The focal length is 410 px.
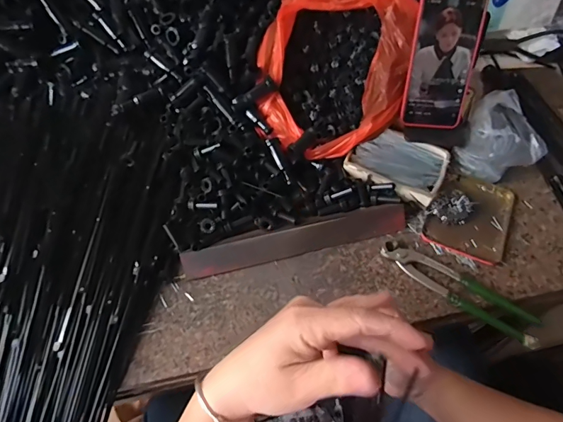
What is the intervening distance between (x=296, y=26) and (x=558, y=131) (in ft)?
1.38

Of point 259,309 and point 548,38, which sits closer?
point 259,309

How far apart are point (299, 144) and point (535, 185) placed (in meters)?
0.34

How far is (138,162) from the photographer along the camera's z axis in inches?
20.97

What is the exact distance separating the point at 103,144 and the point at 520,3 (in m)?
0.67

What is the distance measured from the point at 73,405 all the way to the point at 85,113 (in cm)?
35.4

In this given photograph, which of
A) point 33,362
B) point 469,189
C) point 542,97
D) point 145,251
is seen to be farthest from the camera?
point 542,97

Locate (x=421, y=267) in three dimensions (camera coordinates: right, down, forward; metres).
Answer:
(0.174, 0.071, 0.500)

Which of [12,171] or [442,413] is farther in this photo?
[12,171]

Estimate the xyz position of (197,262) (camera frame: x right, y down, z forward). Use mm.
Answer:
(-101, 62, 496)

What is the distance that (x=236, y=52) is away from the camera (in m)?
0.56

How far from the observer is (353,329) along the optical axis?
0.787 ft

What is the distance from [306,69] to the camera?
0.60 metres

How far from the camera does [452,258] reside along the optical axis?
508 millimetres

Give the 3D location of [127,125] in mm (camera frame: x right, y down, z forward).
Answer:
(-206, -114, 552)

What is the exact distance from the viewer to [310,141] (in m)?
0.53

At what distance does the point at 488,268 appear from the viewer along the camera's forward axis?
50.3 centimetres

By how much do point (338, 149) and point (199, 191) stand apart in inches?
7.54

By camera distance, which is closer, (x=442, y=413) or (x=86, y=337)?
(x=442, y=413)

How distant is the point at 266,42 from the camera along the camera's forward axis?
1.879 feet

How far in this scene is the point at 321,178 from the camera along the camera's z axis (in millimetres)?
553

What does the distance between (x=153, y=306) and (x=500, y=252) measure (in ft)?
1.42

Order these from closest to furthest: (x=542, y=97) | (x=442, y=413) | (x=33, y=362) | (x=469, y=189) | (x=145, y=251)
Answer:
(x=442, y=413)
(x=33, y=362)
(x=145, y=251)
(x=469, y=189)
(x=542, y=97)
